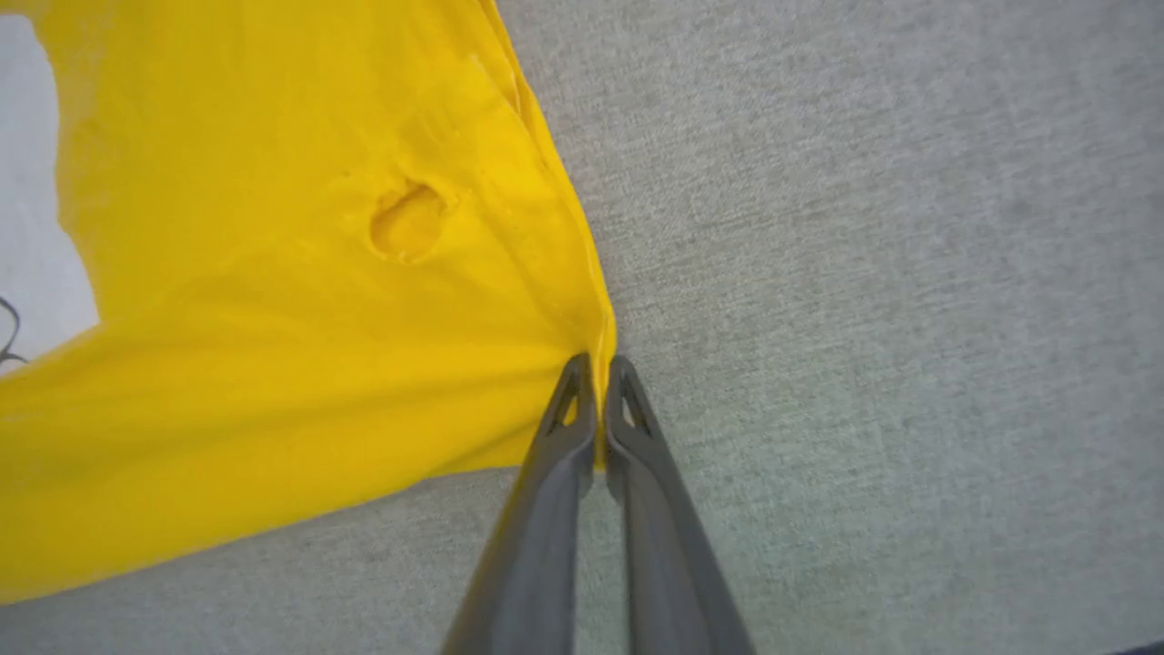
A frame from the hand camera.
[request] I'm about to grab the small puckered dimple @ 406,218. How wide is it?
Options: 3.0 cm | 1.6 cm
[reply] 1.6 cm
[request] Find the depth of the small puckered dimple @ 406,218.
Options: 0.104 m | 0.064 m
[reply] 0.104 m
